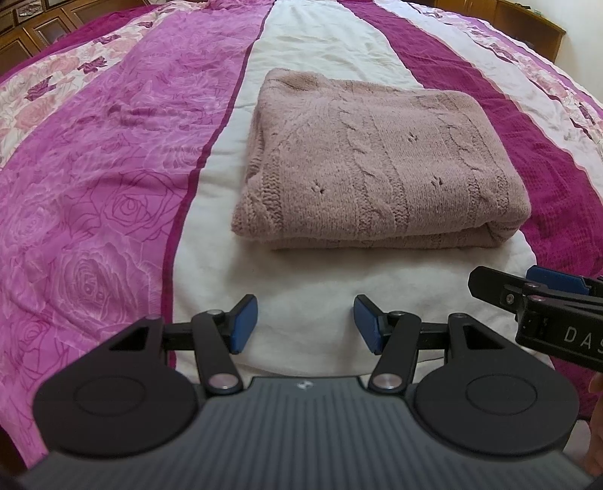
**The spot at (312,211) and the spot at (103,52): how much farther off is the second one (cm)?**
35.8

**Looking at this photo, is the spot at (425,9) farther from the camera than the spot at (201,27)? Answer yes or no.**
yes

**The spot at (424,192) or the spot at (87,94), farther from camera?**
spot at (87,94)

